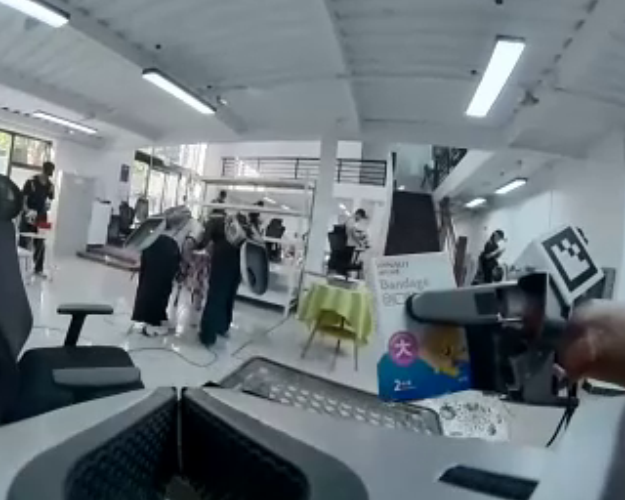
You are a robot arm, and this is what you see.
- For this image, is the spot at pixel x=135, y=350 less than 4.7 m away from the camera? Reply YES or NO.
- YES
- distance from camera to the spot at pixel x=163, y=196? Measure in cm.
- It's about 457 cm away.
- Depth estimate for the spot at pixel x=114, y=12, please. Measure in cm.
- 170 cm.
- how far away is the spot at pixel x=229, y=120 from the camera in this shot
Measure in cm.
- Its depth is about 416 cm.
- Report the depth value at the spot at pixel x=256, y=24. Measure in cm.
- Roughly 220 cm from the viewpoint.
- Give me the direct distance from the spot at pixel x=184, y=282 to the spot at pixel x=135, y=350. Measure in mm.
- I get 980 mm.
